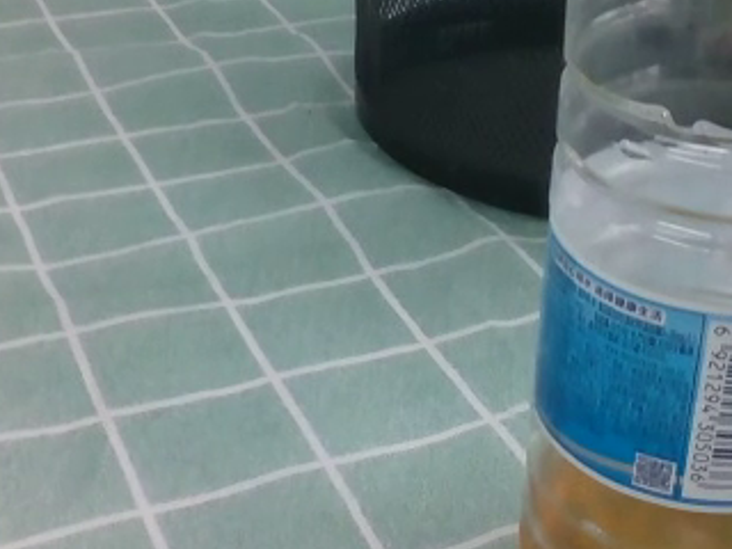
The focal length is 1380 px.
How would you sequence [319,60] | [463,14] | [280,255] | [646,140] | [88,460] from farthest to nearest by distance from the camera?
[319,60] > [463,14] > [280,255] > [88,460] > [646,140]

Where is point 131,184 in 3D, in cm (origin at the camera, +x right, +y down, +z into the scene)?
(-8.0, -3.1, 47.0)

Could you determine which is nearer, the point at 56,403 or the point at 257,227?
the point at 56,403

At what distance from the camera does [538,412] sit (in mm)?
269

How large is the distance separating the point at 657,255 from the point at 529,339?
0.171 m

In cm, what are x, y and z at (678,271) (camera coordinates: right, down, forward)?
(5.2, -0.1, 23.1)

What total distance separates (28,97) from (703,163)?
0.351m

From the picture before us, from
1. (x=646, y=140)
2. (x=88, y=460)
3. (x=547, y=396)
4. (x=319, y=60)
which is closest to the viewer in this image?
(x=646, y=140)

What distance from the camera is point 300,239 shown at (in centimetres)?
44.4

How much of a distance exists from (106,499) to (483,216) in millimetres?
172

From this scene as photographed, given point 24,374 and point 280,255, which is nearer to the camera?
point 24,374

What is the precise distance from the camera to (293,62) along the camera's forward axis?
0.556m

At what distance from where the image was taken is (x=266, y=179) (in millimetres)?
475

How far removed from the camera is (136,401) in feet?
1.226

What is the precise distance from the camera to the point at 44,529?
13.11 inches

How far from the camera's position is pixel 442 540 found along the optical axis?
0.334 m

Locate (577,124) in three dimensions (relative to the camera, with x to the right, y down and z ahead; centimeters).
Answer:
(3.7, -2.6, 23.8)

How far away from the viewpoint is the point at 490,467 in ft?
1.163

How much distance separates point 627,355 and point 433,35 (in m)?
0.261

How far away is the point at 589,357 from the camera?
0.812 feet

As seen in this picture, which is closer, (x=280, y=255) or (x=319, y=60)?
(x=280, y=255)

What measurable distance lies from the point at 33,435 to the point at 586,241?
0.590ft

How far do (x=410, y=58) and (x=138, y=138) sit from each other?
0.103m
